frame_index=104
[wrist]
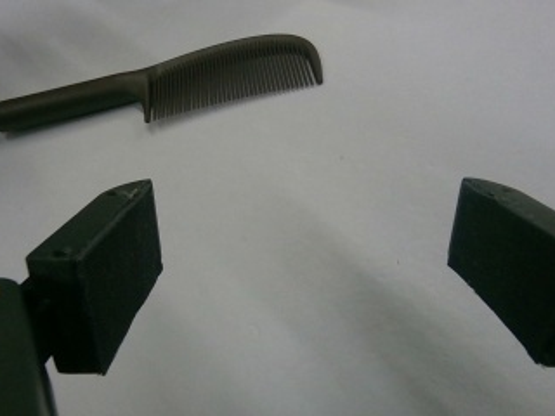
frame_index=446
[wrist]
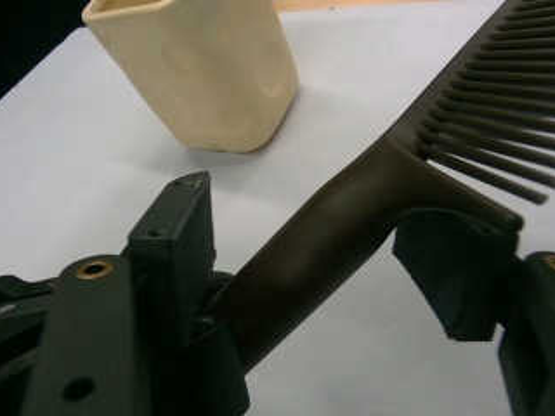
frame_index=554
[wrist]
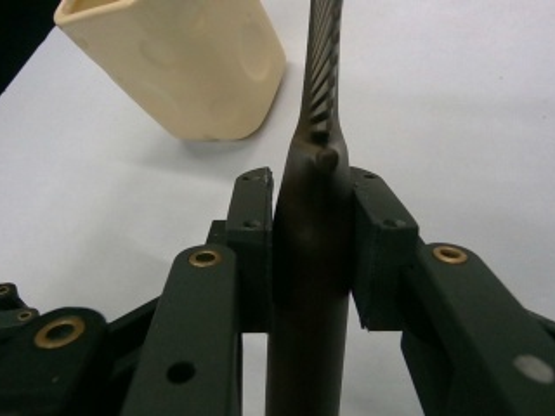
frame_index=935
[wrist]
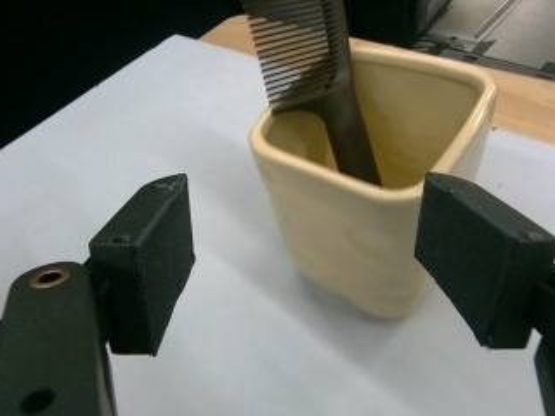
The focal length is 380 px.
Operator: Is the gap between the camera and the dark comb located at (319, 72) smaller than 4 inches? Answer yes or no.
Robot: no
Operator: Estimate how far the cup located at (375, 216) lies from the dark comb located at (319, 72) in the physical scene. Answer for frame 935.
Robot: Estimated: 3.1 inches.
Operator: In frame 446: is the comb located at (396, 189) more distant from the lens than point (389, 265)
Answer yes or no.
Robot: no
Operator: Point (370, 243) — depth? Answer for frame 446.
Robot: Roughly 2.8 inches.
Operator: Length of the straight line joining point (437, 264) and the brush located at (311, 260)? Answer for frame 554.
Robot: I get 1.1 inches.
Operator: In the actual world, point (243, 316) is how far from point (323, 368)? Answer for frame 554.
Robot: About 1.0 inches apart.
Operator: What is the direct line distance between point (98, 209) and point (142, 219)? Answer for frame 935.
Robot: About 10.4 inches apart.
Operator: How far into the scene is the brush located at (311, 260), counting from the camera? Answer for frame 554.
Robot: The camera is 3.4 inches from the brush located at (311, 260).
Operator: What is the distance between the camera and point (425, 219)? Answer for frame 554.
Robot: I'd estimate 7.1 inches.
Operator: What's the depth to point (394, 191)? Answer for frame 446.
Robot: About 2.7 inches.
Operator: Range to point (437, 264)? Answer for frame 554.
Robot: 2.8 inches.
